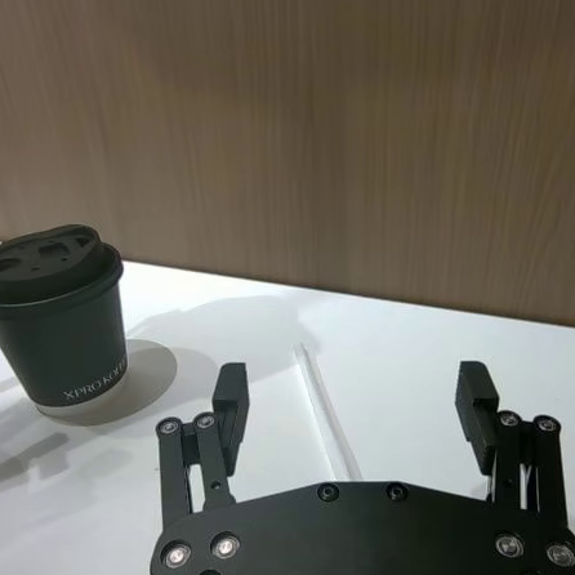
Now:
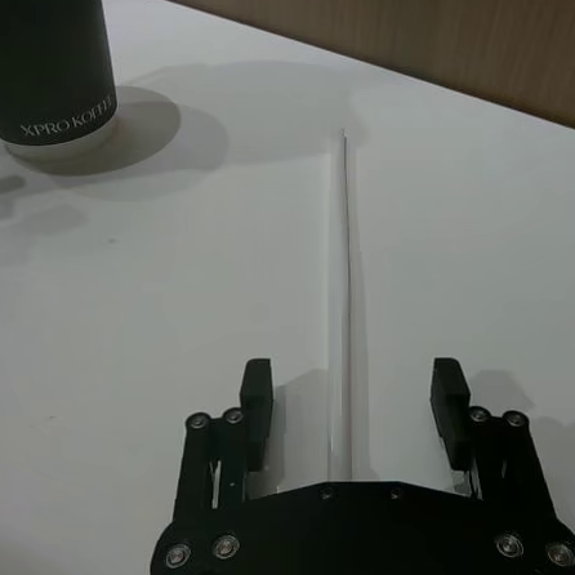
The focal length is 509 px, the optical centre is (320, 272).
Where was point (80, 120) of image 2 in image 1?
[108, 378]
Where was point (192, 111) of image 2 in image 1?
[182, 351]
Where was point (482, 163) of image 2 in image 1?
[406, 348]
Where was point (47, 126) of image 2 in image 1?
[84, 389]
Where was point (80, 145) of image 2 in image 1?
[106, 397]
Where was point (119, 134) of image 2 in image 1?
[130, 381]
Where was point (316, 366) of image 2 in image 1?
hidden
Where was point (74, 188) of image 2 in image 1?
[109, 434]
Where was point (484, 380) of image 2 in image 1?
hidden
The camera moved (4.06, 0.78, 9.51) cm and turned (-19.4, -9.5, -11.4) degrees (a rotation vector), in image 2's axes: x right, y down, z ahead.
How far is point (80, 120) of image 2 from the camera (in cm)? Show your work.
Same point in image 1: (108, 378)
Lens distortion: small
Without the rotation = (108, 378) rotated by (19.4, 9.5, 11.4) degrees = (203, 170)
Disparity in x = 203 - 80 = 123 px
Pixels from centre = 203 - 320 = -117 px
Depth = (focal length · move right - pixels from centre · move ahead) / disparity = (509 · 4.06 - (-117) · 9.51) / 123 = (2066.54 - (-1112.67)) / 123 = 3179.21 / 123 = 25.8 cm
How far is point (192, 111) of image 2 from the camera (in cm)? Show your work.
Same point in image 1: (182, 351)
Lens distortion: small
Without the rotation = (182, 351) rotated by (19.4, 9.5, 11.4) degrees = (273, 158)
Disparity in x = 273 - 192 = 81 px
Pixels from centre = 273 - 320 = -47 px
Depth = (focal length · move right - pixels from centre · move ahead) / disparity = (509 · 4.06 - (-47) · 9.51) / 81 = (2066.54 - (-446.97)) / 81 = 2513.51 / 81 = 31.0 cm
